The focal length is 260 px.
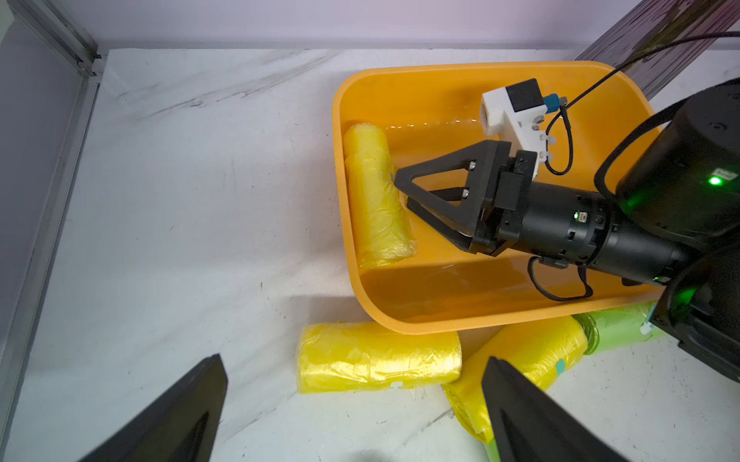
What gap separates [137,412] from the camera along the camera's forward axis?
0.224 m

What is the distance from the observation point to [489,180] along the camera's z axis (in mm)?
192

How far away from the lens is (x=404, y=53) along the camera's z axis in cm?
37.9

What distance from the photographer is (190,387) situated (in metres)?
0.077

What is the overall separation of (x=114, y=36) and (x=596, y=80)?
0.631 meters

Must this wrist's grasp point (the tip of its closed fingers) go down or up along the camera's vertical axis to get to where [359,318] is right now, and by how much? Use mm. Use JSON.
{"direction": "down", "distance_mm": 35}

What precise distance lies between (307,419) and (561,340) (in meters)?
0.233

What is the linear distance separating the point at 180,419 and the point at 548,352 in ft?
0.847

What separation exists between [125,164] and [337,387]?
1.069ft

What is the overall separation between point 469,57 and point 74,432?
1.932ft

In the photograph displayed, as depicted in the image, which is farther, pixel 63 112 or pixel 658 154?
pixel 63 112

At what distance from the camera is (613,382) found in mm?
262

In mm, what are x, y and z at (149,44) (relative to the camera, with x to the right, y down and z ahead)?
(-314, -250, 376)

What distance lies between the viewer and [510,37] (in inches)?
16.49

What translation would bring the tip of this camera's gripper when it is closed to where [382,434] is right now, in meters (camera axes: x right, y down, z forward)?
(0.015, 0.124, 0.138)

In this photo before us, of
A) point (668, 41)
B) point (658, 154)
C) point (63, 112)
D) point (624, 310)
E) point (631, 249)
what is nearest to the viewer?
point (658, 154)

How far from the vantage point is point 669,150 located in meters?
0.142

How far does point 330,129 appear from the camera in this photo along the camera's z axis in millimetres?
329

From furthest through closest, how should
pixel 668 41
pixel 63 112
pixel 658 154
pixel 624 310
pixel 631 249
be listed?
pixel 63 112, pixel 668 41, pixel 624 310, pixel 631 249, pixel 658 154

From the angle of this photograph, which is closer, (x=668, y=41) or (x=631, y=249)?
(x=631, y=249)

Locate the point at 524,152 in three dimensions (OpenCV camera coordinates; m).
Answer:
(0.116, -0.051, 0.189)

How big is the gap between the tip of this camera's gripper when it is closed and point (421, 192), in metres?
0.150

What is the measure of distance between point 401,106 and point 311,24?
196mm

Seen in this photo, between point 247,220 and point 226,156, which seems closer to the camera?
point 247,220

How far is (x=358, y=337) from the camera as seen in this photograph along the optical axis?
0.217 m

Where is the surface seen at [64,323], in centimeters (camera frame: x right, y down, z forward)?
(-28.1, 8.4, 24.2)

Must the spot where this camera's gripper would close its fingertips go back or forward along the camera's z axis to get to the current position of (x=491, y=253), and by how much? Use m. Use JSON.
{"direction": "forward", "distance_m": 0.125}
